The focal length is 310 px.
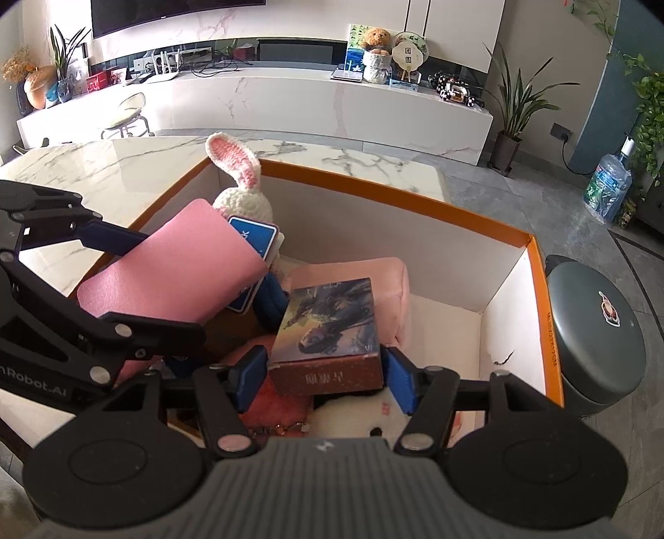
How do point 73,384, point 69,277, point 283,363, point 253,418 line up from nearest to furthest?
point 73,384, point 283,363, point 253,418, point 69,277

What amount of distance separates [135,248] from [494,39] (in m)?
1.845

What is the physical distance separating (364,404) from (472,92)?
1715mm

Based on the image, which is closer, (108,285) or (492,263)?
(108,285)

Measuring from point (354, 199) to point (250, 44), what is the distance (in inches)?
67.78

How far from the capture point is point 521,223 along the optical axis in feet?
3.839

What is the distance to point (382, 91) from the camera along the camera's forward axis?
1246 millimetres

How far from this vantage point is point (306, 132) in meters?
1.465

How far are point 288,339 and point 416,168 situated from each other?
1.476 feet

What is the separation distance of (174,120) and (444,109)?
1.438 metres

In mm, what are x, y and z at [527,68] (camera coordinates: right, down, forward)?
(1125, -1181, 1159)

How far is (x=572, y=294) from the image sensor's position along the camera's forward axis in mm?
343

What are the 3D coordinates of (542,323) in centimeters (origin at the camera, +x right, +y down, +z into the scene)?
(14.3, 2.9, 17.0)

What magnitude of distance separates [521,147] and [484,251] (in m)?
1.869

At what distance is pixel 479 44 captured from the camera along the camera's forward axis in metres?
1.133

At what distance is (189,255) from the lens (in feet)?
0.518

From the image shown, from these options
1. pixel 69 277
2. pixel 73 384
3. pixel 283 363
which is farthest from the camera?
pixel 69 277

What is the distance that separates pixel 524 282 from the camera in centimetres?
21.2

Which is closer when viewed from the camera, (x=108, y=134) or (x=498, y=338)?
(x=498, y=338)

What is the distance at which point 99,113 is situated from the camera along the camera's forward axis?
4.492ft

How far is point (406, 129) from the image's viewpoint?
1376 millimetres

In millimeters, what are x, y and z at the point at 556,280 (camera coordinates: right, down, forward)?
(333, 2, 362)

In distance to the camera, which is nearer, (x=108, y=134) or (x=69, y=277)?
(x=69, y=277)
